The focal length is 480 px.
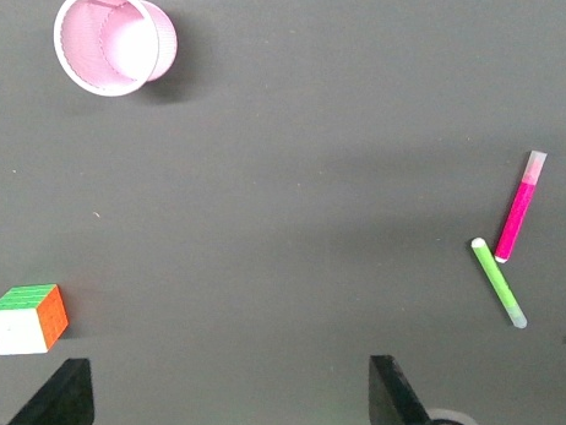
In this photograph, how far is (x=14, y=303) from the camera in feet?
1.81

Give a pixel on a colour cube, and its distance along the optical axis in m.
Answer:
[27, 317], 0.537 m

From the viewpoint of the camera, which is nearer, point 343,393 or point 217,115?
point 217,115

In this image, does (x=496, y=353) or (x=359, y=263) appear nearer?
(x=359, y=263)

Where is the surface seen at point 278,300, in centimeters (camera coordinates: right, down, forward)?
(-0.6, 10.9, 59.0)

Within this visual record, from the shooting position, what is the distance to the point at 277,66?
0.50 m

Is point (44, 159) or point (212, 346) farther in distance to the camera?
point (212, 346)

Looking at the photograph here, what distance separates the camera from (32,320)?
538 mm

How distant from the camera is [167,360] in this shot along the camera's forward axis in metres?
0.62

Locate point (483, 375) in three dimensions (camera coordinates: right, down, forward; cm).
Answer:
(26.0, 21.2, 62.7)

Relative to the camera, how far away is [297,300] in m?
0.59

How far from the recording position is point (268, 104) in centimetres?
51.0

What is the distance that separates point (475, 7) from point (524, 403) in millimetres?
503

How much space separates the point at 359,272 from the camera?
577 mm

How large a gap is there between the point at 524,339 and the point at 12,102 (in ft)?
2.21

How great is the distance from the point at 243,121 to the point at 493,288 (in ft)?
1.18

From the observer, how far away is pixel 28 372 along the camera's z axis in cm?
62.9

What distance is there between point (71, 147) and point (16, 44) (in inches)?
4.73
